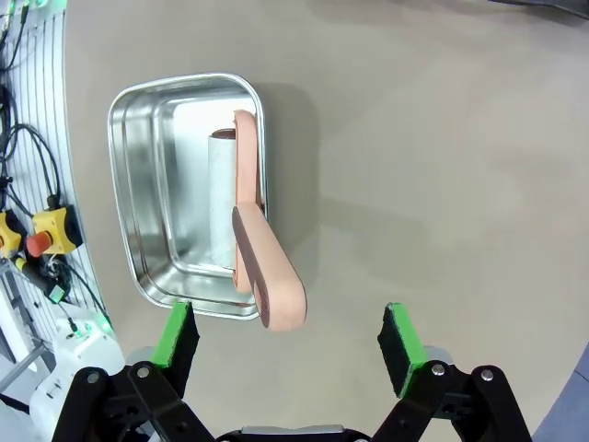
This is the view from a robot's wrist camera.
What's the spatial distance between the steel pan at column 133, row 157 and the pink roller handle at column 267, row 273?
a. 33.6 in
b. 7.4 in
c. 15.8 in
b. 7.4 in
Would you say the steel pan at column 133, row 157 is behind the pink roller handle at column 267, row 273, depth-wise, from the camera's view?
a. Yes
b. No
a. Yes
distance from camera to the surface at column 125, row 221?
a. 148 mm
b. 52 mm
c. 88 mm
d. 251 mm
d. 251 mm
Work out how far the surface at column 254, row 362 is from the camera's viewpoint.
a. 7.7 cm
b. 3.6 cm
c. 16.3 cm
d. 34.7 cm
d. 34.7 cm
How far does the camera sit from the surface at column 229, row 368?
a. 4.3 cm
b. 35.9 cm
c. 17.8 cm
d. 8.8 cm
b. 35.9 cm
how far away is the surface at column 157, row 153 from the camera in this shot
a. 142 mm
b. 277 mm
b. 277 mm
